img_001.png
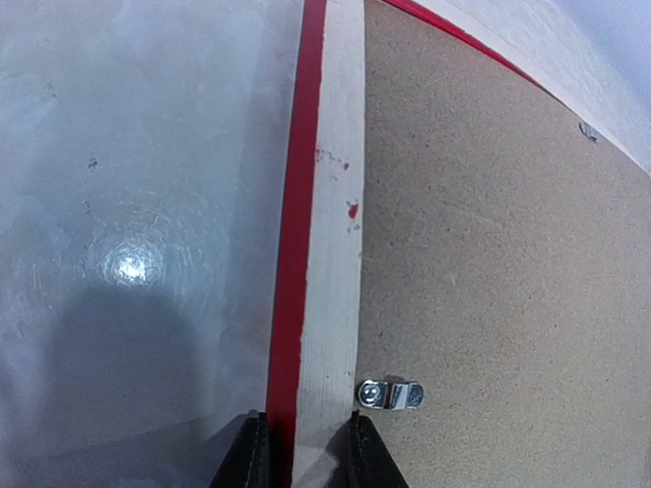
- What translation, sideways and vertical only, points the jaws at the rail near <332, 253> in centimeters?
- Right 0.7 cm, then up 4.2 cm.
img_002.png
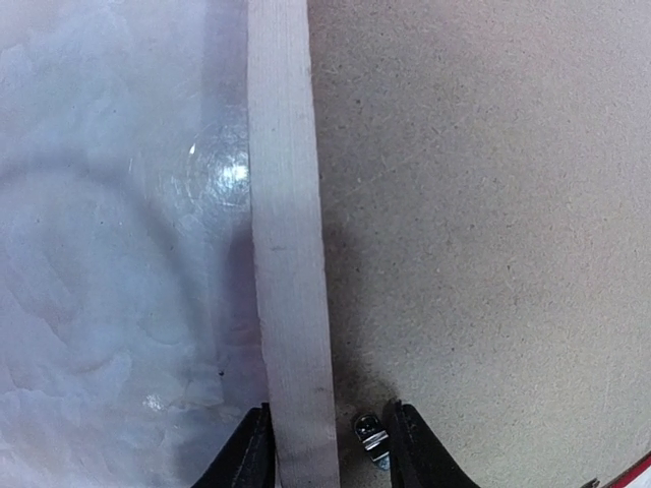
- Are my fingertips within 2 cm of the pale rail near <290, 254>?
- No.
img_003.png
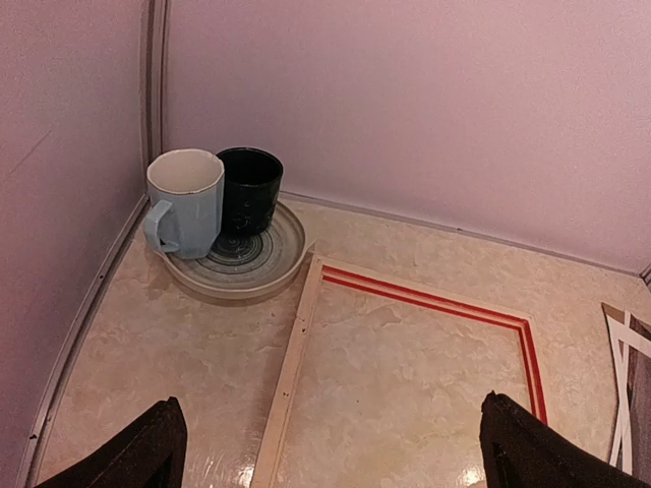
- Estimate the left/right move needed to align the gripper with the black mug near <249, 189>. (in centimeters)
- Left 8.5 cm.
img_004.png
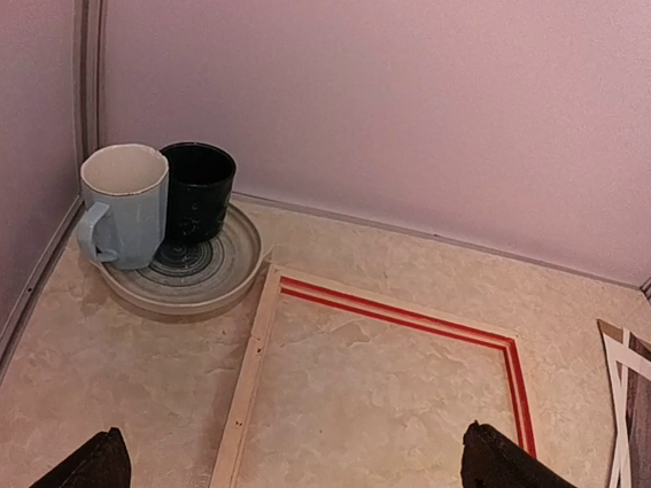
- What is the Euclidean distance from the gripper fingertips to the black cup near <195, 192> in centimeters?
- 33.1 cm.
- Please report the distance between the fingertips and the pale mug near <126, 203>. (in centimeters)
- 28.3 cm.
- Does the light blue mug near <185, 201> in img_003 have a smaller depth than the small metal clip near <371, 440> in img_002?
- No.
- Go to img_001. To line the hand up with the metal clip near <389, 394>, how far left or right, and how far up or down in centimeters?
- Right 2.5 cm, then up 0.0 cm.
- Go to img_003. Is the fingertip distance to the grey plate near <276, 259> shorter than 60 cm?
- Yes.
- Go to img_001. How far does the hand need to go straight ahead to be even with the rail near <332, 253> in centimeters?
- 2.2 cm.
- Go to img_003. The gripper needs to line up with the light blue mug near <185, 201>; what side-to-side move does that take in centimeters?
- Left 13.5 cm.
